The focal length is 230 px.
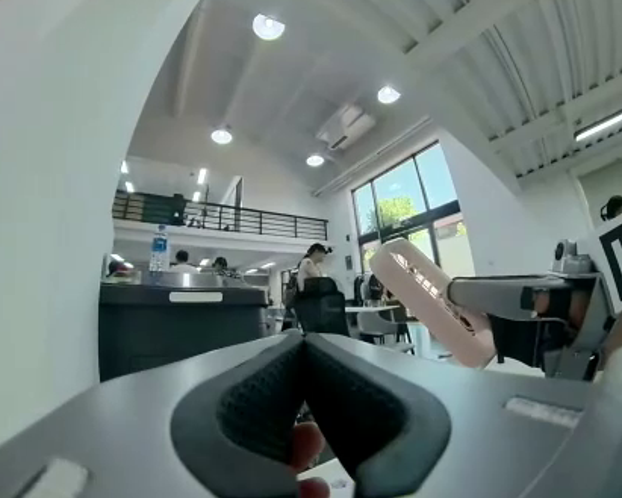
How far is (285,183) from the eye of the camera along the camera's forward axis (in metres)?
6.932

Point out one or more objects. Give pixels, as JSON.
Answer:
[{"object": "basket", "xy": [429, 297]}]

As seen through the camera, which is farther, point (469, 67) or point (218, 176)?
point (218, 176)

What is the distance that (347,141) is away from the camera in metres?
6.027

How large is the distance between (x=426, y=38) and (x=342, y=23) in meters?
0.724

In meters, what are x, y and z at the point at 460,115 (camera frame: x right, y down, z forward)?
(1.476, -1.260, 1.765)

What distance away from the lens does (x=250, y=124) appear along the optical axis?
17.668 ft

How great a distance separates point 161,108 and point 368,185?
6.230 meters

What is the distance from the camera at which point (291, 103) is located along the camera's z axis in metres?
4.769

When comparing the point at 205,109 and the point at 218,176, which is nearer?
the point at 205,109

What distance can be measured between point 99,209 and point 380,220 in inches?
256.50

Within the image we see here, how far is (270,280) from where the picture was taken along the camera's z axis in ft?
22.392

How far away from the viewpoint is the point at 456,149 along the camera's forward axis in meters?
4.326

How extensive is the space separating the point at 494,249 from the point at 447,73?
3701mm

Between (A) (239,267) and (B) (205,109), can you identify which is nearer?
(B) (205,109)

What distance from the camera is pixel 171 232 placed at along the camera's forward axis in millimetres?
4988

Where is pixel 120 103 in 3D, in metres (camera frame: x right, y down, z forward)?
(-0.401, -0.293, 0.332)

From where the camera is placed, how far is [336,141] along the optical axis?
5333 mm
